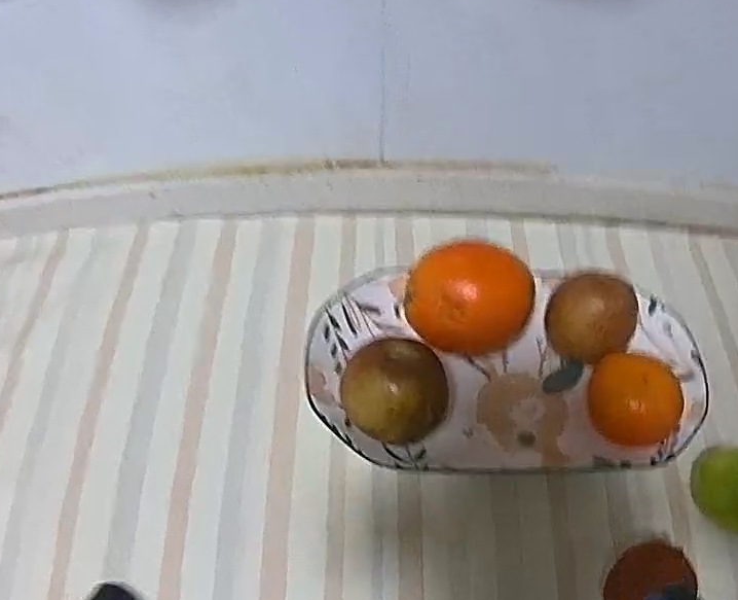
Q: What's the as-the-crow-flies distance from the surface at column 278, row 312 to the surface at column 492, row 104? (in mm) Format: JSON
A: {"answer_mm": 222}
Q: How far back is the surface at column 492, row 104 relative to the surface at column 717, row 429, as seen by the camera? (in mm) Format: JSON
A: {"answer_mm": 60}
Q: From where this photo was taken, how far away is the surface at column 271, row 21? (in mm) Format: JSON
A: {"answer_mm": 396}
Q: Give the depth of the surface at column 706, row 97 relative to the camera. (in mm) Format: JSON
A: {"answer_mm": 424}
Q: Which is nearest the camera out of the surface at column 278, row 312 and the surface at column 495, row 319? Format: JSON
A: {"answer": "surface at column 495, row 319"}
